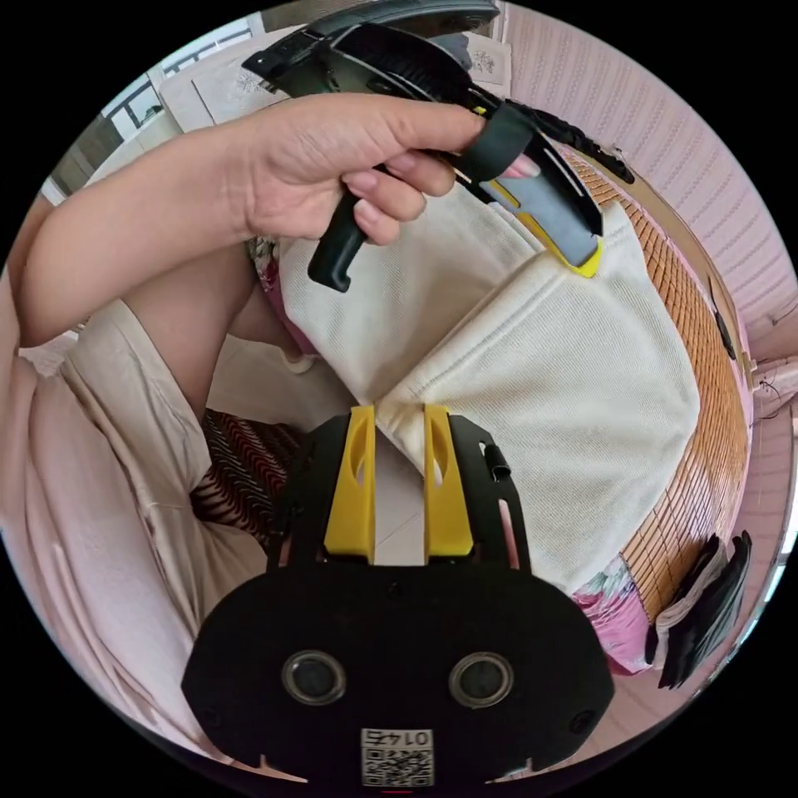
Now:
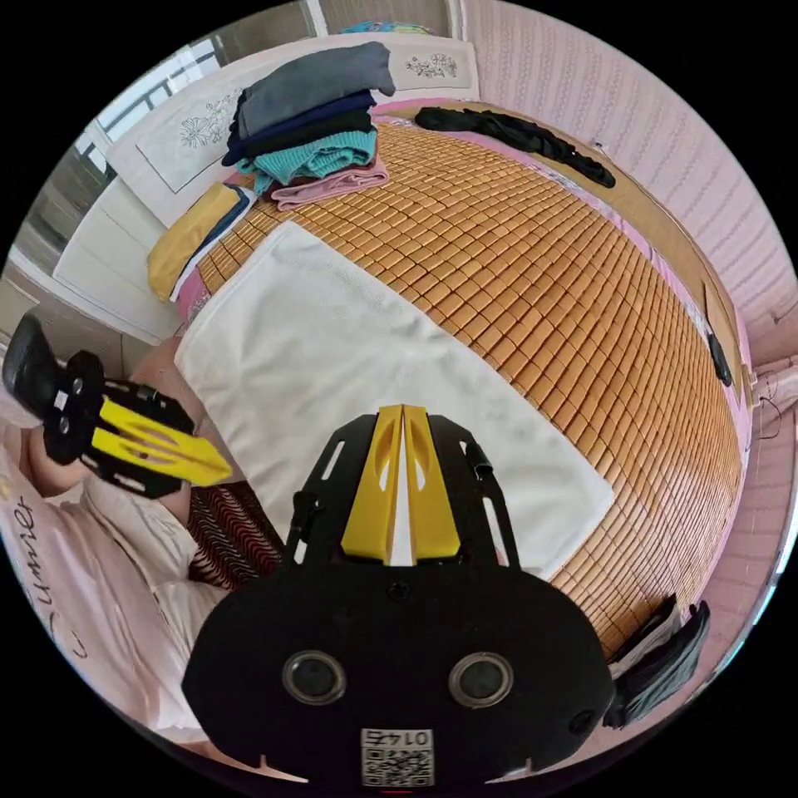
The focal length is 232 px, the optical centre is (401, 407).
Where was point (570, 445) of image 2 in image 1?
[642, 326]
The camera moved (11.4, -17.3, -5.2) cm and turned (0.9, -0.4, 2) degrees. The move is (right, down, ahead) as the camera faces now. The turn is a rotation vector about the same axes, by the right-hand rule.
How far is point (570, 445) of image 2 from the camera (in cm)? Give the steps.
In image 1: (642, 326)
Lens distortion: too large to triangulate
Depth by eye ≈ 25.9 cm
